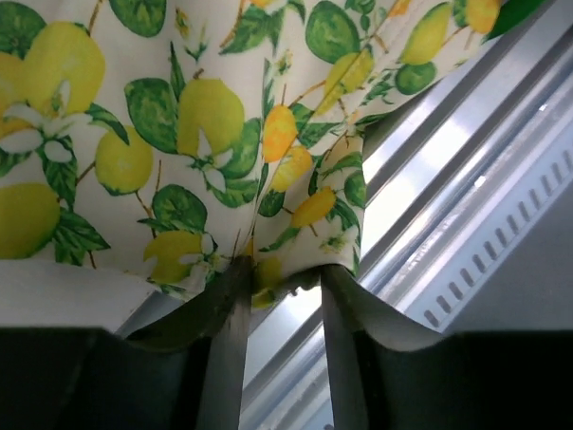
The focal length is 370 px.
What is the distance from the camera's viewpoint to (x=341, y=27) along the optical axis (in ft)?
0.428

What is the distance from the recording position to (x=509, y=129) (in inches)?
8.43

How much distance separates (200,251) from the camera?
138 millimetres

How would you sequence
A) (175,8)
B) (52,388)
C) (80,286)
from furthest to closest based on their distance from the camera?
(80,286) → (175,8) → (52,388)

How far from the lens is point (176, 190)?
0.130 meters

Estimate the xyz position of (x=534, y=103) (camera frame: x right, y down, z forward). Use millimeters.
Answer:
(146, -66, 216)

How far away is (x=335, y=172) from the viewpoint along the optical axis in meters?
0.145

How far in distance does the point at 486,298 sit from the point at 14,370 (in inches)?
10.68

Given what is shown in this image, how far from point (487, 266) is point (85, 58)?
24.3 centimetres

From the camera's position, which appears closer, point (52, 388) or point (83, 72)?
point (52, 388)

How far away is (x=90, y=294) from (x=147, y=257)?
0.106 ft

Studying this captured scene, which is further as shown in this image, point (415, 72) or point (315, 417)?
point (315, 417)

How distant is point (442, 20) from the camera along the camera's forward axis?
0.144 m

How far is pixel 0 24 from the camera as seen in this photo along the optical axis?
10.8 cm

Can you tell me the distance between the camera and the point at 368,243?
195 mm

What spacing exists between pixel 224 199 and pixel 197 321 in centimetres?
5.7

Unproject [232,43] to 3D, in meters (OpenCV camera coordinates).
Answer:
(-0.016, -0.053, 0.114)

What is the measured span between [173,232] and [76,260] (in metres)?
0.035

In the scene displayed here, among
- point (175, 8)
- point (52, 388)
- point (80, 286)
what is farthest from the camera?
point (80, 286)

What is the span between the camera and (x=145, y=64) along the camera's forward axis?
0.118m

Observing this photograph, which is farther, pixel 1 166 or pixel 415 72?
pixel 415 72

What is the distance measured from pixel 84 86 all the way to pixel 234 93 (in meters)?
0.047

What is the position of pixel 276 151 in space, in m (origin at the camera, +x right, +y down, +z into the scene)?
(-0.004, -0.024, 0.138)
